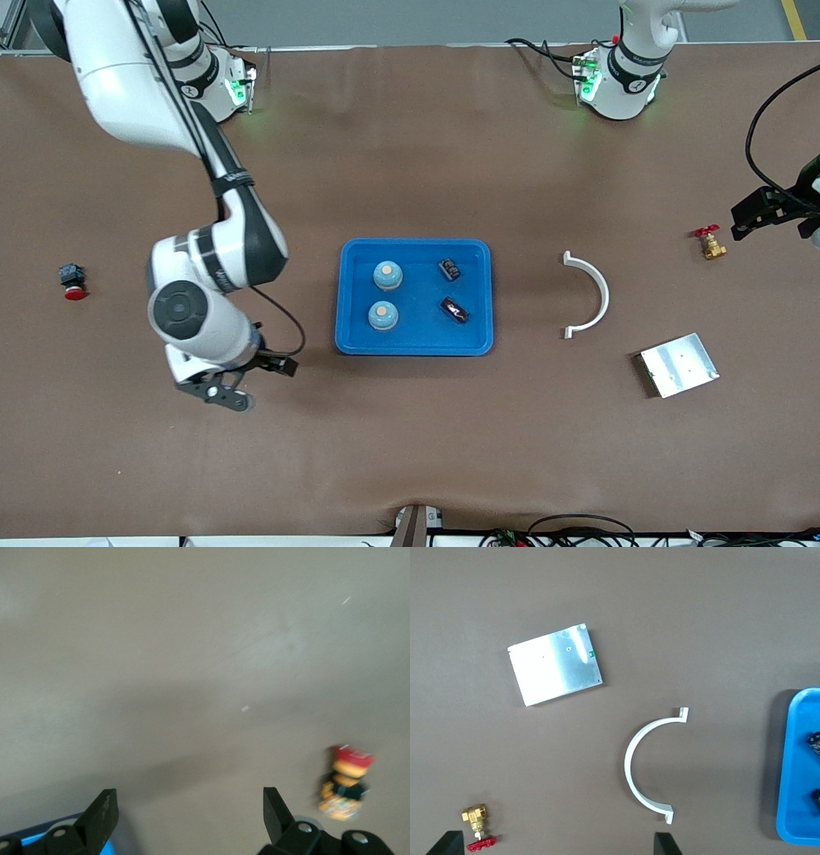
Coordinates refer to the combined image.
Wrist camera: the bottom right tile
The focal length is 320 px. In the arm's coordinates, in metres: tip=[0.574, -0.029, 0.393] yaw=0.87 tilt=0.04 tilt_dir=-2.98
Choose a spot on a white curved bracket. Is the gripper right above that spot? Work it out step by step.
White curved bracket: at (628, 763)
Spot straight below the gripper: (580, 749)
Gap right in the picture ≈ 0.081 m
Gap up in the picture ≈ -0.023 m
Picture right, in the arm's axes = (cos(yaw), sin(yaw)) = (cos(0.87), sin(0.87)) = (0.645, 0.764)
Picture up, in the arm's axes = (-sin(yaw), cos(yaw)) = (-0.764, 0.645)
Move = gap right · picture right + gap up · picture up = 0.081 · (0.645, 0.764) + (-0.023) · (-0.764, 0.645) = (0.070, 0.047) m
Goal = tip + move = (0.574, -0.029) + (0.070, 0.047) = (0.644, 0.018) m
Length of the move = √(0.070² + 0.047²) = 0.084 m
Lined up (within 0.02 m)? 0.084 ≥ 0.02, so no
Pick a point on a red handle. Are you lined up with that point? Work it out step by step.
Red handle: at (482, 844)
Spot straight below the gripper: (580, 749)
Gap right in the picture ≈ -0.169 m
Gap up in the picture ≈ -0.161 m
Picture right, in the arm's axes = (cos(yaw), sin(yaw)) = (cos(0.87), sin(0.87)) = (0.645, 0.764)
Picture up, in the arm's axes = (-sin(yaw), cos(yaw)) = (-0.764, 0.645)
Move = gap right · picture right + gap up · picture up = -0.169 · (0.645, 0.764) + (-0.161) · (-0.764, 0.645) = (0.014, -0.233) m
Goal = tip + move = (0.574, -0.029) + (0.014, -0.233) = (0.588, -0.262) m
Length of the move = √(0.014² + (-0.233)²) = 0.233 m
Lined up (within 0.02 m)? 0.233 ≥ 0.02, so no
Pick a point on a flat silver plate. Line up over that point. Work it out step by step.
Flat silver plate: at (556, 664)
Spot straight below the gripper: (580, 749)
Gap right in the picture ≈ -0.034 m
Gap up in the picture ≈ 0.141 m
Picture right, in the arm's axes = (cos(yaw), sin(yaw)) = (cos(0.87), sin(0.87)) = (0.645, 0.764)
Picture up, in the arm's axes = (-sin(yaw), cos(yaw)) = (-0.764, 0.645)
Move = gap right · picture right + gap up · picture up = -0.034 · (0.645, 0.764) + 0.141 · (-0.764, 0.645) = (-0.130, 0.065) m
Goal = tip + move = (0.574, -0.029) + (-0.130, 0.065) = (0.444, 0.036) m
Length of the move = √((-0.130)² + 0.065²) = 0.145 m
Lined up before the move (within 0.02 m)? 0.145 ≥ 0.02, so no
